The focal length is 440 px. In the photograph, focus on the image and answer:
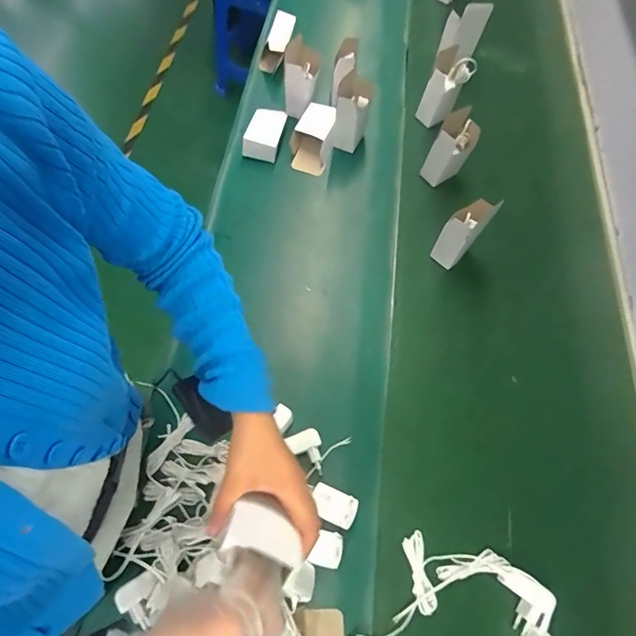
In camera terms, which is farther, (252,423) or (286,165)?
(286,165)

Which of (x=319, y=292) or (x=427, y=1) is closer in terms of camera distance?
(x=319, y=292)

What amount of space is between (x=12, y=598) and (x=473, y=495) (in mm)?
635

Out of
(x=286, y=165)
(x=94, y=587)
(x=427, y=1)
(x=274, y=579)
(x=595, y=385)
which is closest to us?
(x=274, y=579)

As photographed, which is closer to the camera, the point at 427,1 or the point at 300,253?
the point at 300,253

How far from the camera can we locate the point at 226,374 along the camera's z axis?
0.402m

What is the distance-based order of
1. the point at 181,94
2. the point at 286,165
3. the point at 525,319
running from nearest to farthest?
the point at 525,319 → the point at 286,165 → the point at 181,94

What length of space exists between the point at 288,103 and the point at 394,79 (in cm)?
33.3

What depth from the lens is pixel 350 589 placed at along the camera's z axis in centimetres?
55.2

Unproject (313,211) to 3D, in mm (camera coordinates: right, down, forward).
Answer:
(-8, -200, 824)

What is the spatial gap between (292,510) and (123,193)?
0.969ft

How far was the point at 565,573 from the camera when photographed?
2.139 ft

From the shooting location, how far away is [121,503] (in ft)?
1.687

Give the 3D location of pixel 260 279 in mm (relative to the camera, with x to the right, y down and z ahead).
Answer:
(-99, -66, 755)

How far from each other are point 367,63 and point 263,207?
1.903 feet

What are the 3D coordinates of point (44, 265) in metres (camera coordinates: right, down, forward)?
(-0.171, -0.033, 0.275)

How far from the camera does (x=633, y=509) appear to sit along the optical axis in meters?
0.641

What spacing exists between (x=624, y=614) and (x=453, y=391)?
1.243 feet

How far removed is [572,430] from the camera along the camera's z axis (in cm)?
70.6

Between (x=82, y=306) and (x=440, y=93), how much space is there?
85.0 cm

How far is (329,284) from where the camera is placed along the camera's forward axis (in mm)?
758

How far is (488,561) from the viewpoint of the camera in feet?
1.848

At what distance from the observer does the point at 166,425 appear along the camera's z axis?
2.079ft
